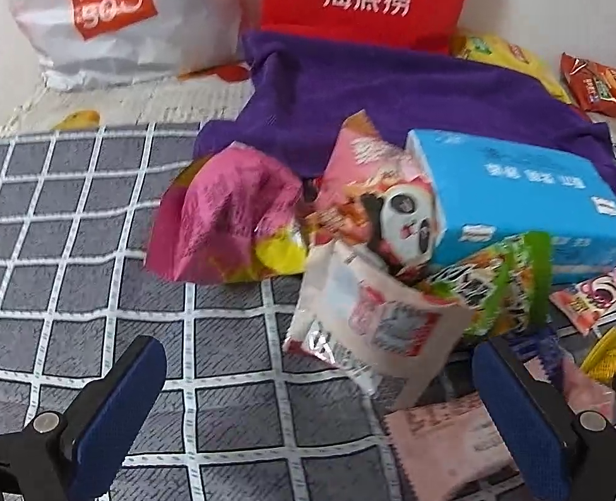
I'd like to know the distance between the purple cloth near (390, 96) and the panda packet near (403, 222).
I get 243 millimetres.
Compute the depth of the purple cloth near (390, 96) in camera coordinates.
Maybe 363 millimetres.
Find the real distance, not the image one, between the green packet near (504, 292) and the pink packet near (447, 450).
It's about 76 millimetres.
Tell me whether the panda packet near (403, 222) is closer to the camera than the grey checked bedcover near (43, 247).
yes
